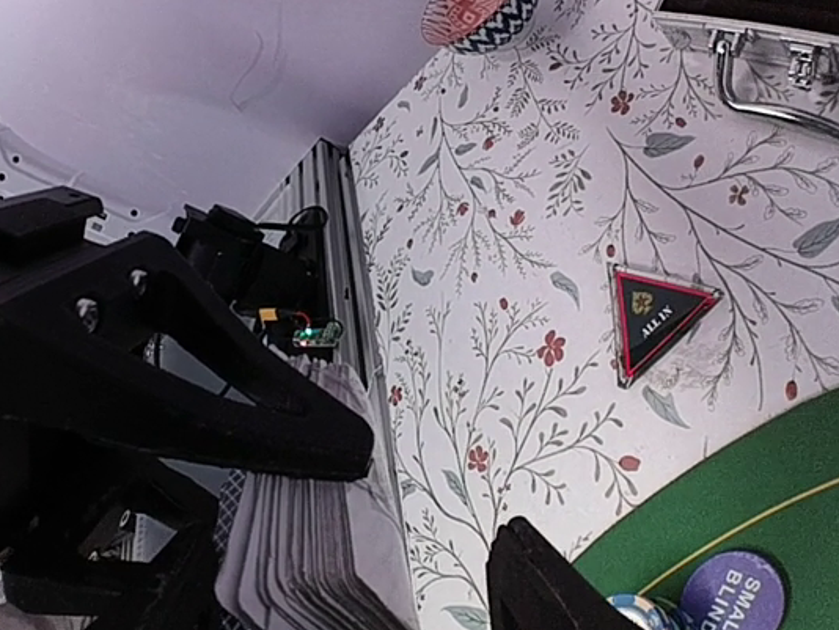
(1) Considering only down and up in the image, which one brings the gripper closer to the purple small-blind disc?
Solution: down
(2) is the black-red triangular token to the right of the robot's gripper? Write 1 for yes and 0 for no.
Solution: 1
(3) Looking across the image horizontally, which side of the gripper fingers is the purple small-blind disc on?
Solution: right
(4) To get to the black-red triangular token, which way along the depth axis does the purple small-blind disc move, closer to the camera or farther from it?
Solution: farther
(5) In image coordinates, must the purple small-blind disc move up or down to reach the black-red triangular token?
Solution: up
